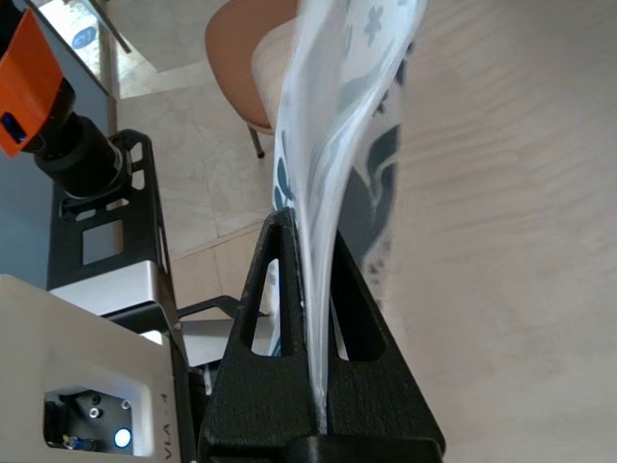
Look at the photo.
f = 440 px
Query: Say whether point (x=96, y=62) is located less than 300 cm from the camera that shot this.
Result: yep
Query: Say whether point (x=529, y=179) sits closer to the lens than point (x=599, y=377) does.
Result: nope
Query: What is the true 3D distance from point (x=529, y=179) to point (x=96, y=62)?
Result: Somewhere around 186.0 cm.
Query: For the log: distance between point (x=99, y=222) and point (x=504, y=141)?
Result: My estimate is 48.3 cm.
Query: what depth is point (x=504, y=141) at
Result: 28.6 cm from the camera.
